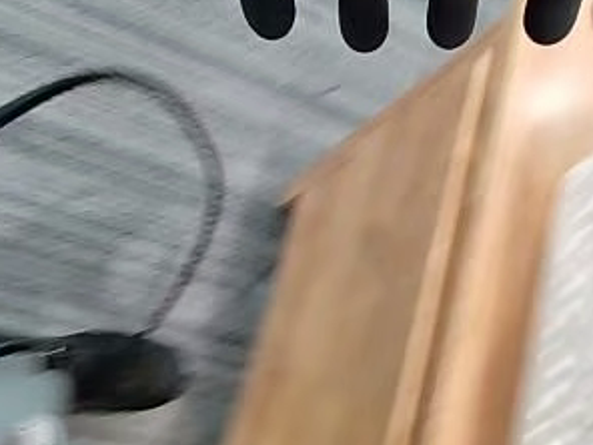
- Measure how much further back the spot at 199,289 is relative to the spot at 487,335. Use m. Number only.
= 0.328
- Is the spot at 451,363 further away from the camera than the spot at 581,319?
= Yes.
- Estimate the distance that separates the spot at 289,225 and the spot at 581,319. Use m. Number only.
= 0.429
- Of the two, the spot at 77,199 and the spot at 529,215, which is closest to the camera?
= spot at 529,215
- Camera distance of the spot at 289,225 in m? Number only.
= 0.638
